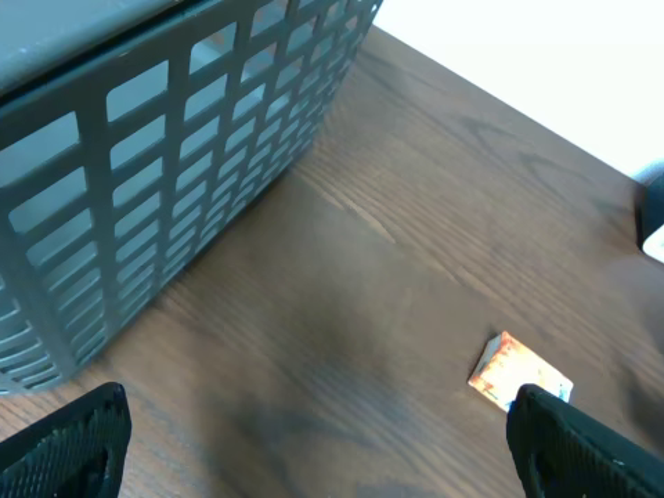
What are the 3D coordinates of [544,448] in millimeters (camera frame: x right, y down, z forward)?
(39, 37, 83)

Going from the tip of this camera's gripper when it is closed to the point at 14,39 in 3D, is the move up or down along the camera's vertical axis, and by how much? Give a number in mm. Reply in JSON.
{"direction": "up", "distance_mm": 70}

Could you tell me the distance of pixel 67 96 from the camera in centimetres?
9.7

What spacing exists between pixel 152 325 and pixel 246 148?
15.4 cm

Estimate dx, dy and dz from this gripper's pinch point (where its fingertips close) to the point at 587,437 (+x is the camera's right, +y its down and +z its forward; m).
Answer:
(0.045, -0.004, -0.023)

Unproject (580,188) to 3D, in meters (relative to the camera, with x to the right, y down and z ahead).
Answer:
(0.315, -0.076, 0.579)

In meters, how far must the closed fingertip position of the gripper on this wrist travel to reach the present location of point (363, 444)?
0.261

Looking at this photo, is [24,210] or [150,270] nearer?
[24,210]

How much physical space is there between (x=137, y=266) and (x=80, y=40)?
0.596 feet

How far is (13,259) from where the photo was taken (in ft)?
0.448

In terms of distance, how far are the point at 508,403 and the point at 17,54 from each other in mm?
386

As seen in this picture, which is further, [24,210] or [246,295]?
[246,295]

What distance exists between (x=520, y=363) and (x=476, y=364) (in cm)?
3.8

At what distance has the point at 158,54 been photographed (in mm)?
122

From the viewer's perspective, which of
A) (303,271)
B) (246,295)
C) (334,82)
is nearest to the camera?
(334,82)

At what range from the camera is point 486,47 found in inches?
23.32

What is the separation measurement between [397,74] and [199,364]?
1.474ft

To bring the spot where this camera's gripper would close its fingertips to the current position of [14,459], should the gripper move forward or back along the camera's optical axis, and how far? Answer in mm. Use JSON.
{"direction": "back", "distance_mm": 34}

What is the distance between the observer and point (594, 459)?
69mm

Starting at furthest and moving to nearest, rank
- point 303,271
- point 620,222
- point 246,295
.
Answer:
point 620,222
point 303,271
point 246,295

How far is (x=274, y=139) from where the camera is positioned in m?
0.306

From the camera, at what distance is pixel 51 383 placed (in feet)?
0.883

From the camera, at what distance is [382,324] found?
38.7 cm

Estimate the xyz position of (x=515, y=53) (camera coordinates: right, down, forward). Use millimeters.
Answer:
(235, -251, 582)

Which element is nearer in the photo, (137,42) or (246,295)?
(137,42)

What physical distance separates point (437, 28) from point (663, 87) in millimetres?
278

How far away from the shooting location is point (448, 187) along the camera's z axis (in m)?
0.504
